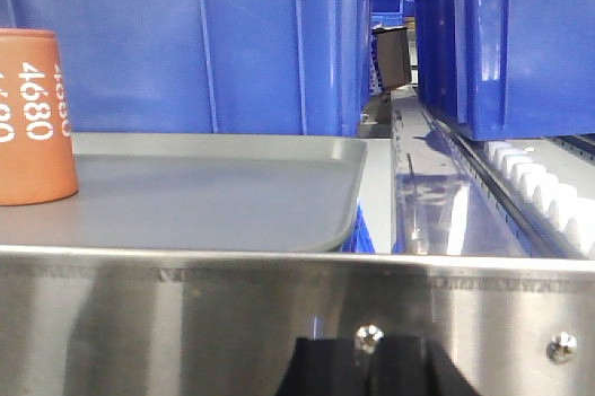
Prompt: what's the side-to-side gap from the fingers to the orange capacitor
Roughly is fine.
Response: 154 millimetres left

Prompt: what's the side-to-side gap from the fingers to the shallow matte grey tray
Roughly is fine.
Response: 73 millimetres left

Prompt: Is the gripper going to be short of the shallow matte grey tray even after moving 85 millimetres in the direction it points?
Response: yes

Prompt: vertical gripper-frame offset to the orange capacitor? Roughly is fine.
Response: 22 millimetres up

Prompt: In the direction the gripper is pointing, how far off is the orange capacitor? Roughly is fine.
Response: about 168 millimetres

